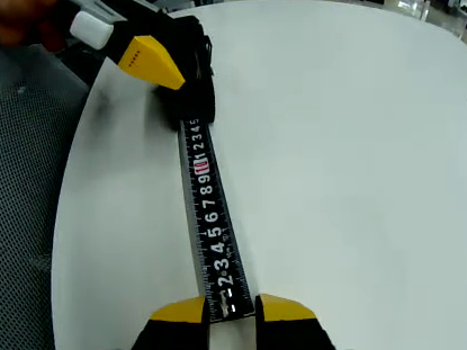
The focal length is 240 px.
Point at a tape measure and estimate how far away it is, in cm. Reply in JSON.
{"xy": [219, 266], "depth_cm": 12.6}
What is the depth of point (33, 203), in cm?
17.1
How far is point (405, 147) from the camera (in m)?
0.184
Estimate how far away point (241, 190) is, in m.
0.169
